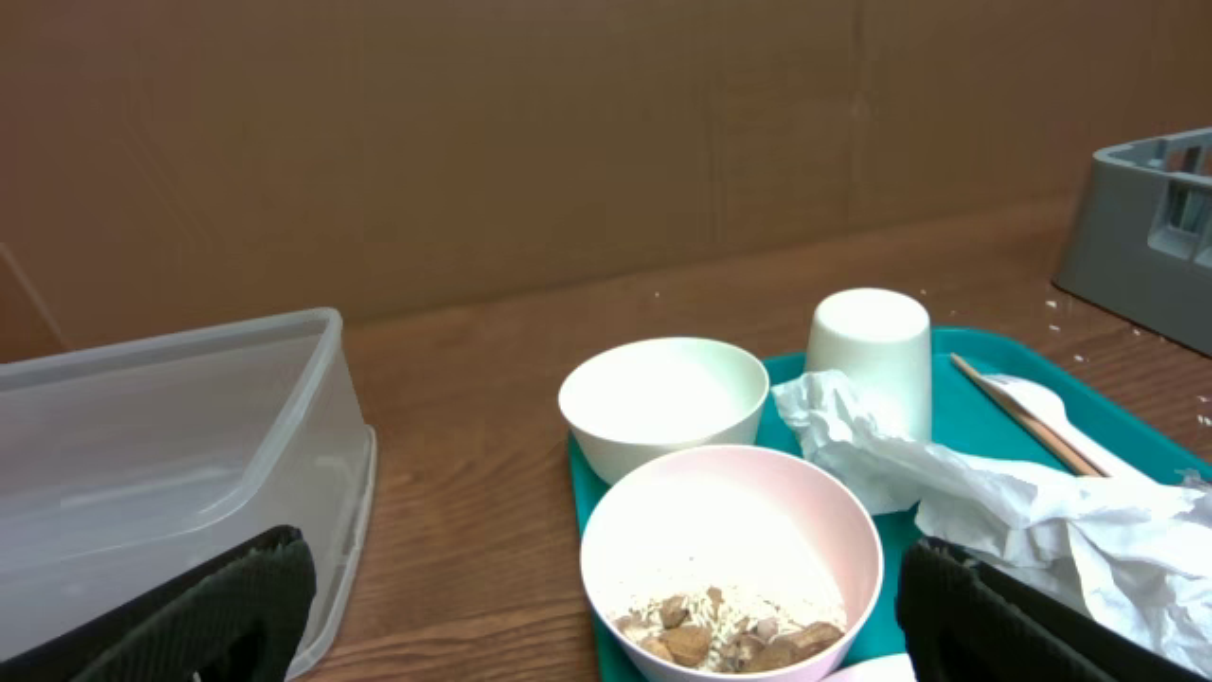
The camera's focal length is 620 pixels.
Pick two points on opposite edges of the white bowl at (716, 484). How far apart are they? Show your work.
Real size ≈ 11.5 cm
Edge pixels: (580, 563), (881, 563)
Apparent size = 881 - 580 = 301 px
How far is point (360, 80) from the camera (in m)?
0.51
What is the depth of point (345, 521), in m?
0.34
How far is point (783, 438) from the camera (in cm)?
36.8
